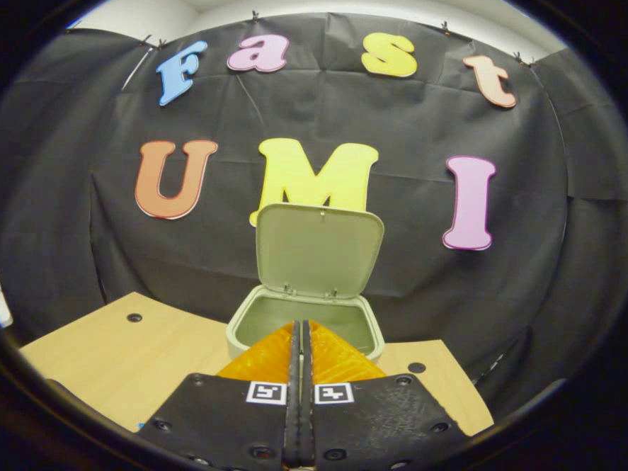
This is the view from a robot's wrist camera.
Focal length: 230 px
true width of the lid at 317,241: 20.4 cm
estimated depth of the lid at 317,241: 36.6 cm
